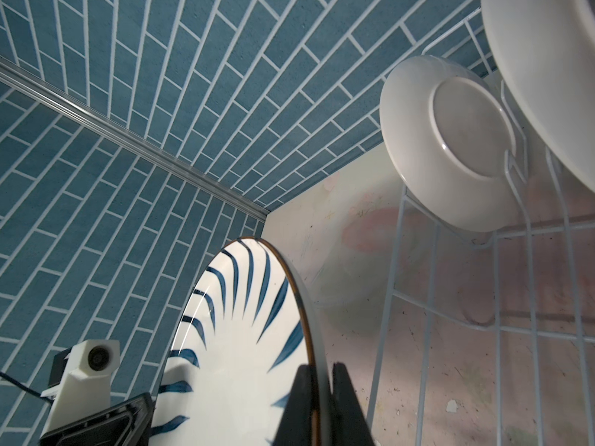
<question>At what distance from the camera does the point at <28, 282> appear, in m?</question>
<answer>roughly 0.552 metres</answer>
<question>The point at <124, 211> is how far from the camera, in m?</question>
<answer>roughly 0.678 metres</answer>
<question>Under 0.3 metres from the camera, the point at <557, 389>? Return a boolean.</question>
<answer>true</answer>
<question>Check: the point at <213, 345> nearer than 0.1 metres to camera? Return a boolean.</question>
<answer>false</answer>
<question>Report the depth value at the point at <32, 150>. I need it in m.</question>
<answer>roughly 0.618 metres</answer>
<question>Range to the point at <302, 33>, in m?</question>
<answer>roughly 0.405 metres</answer>
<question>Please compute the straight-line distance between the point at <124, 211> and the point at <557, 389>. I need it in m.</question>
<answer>roughly 0.826 metres</answer>
